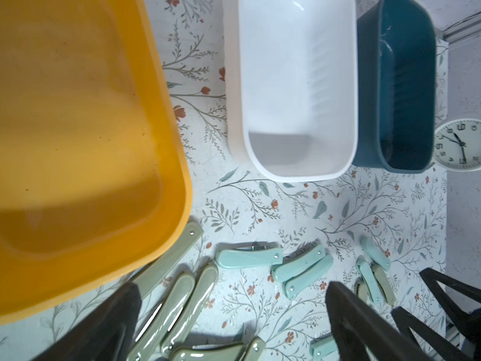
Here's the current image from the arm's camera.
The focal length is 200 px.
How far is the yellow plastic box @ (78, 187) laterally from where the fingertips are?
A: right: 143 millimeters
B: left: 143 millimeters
B
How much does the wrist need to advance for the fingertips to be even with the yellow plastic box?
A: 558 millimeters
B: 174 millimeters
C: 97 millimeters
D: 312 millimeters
C
